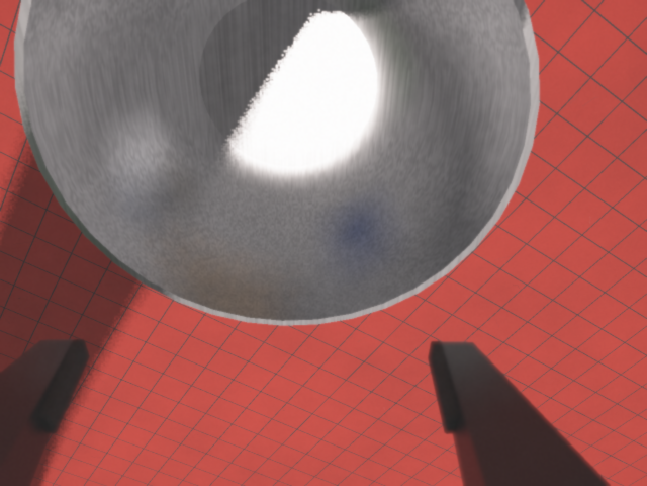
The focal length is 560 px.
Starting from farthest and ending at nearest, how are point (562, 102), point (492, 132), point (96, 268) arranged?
point (96, 268) → point (562, 102) → point (492, 132)

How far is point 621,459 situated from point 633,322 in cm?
13.6

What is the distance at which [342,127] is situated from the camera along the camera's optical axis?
0.261 m

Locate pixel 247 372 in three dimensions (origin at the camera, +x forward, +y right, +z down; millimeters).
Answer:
(361, -49, 83)

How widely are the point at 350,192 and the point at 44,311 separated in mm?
199

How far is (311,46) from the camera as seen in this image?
24.0cm

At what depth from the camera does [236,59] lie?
0.799ft

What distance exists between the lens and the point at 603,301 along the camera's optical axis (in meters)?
0.323

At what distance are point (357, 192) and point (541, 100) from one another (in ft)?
0.306

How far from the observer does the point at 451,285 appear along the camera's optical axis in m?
0.318

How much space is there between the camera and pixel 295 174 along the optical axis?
274 millimetres

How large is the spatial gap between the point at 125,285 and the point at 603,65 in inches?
10.50

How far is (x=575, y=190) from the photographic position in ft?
0.926

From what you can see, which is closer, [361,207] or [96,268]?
[361,207]

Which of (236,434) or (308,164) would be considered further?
(236,434)

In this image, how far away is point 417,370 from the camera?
0.357m

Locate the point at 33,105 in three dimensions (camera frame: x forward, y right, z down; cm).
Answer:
(20.3, -10.4, -4.9)

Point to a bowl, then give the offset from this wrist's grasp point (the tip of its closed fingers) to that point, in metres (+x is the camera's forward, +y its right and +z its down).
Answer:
(280, 142), offset (0.151, -0.007, -0.069)
